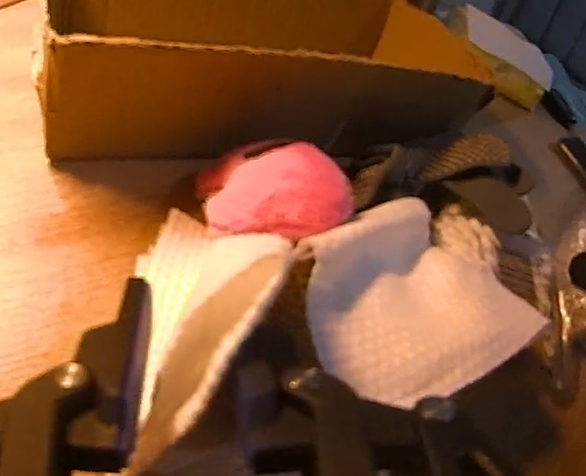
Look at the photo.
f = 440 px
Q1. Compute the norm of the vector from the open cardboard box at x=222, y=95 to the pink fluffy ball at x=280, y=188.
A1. 5.1 centimeters.

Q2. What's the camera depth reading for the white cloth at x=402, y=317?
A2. 13.9 centimeters.

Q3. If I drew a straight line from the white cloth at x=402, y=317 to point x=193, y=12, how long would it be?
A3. 22.8 centimeters.

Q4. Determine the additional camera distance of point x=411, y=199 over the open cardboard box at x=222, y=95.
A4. 2.7 centimeters.

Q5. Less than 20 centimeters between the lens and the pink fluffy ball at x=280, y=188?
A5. Yes.

